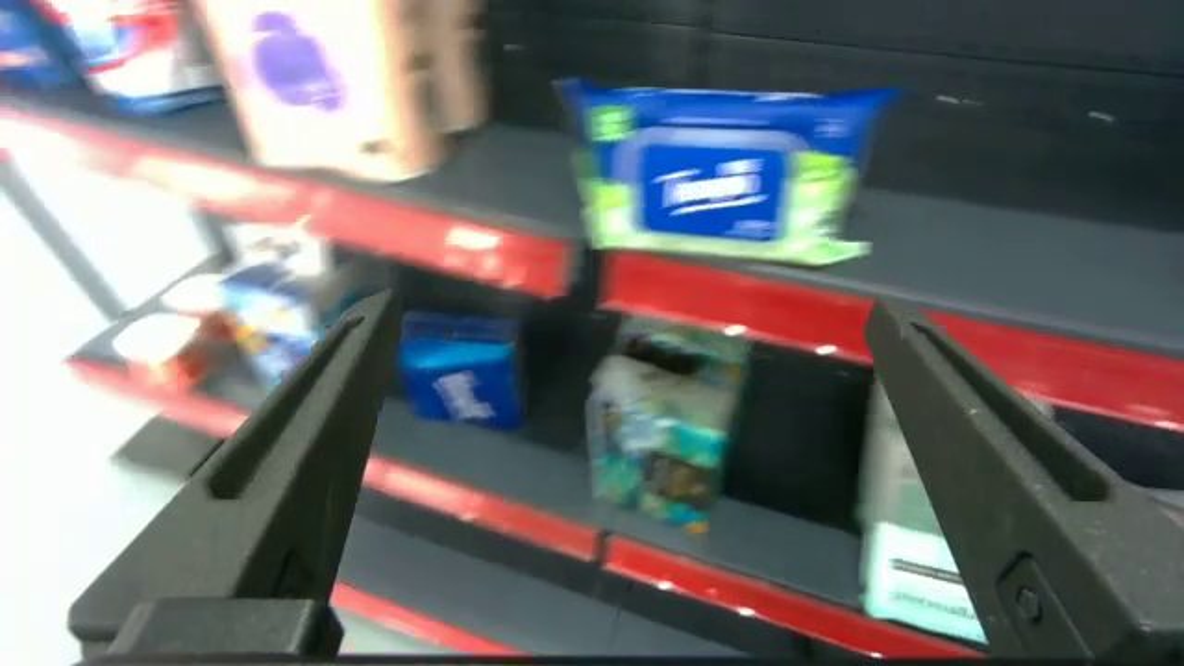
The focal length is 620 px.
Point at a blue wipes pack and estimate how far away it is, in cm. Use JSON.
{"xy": [716, 169], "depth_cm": 38.0}
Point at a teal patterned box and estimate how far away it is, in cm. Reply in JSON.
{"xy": [668, 382], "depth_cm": 59.6}
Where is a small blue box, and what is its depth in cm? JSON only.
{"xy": [457, 354], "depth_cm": 71.5}
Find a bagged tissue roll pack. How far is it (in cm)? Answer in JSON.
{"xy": [322, 74], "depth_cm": 42.8}
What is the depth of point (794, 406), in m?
0.84
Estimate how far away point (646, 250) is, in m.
0.42
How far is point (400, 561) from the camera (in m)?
1.04
